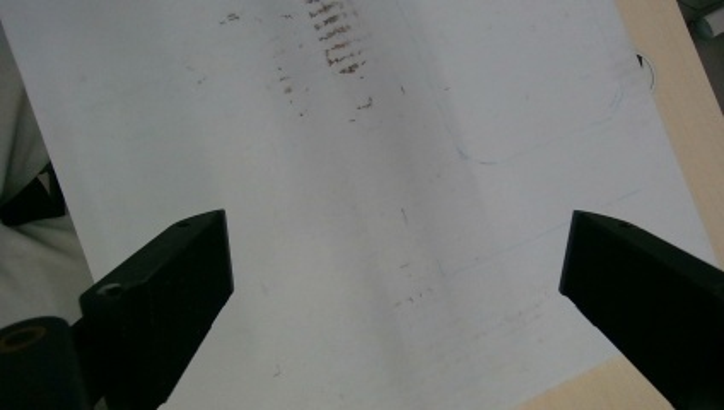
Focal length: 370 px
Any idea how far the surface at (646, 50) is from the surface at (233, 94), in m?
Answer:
About 0.397 meters
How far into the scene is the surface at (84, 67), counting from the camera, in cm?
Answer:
About 28.0 centimeters
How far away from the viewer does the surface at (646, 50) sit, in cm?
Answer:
About 36.5 centimeters
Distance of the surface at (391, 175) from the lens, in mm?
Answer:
About 305 millimeters
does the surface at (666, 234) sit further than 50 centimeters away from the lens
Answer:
No
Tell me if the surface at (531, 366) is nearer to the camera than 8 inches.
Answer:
No
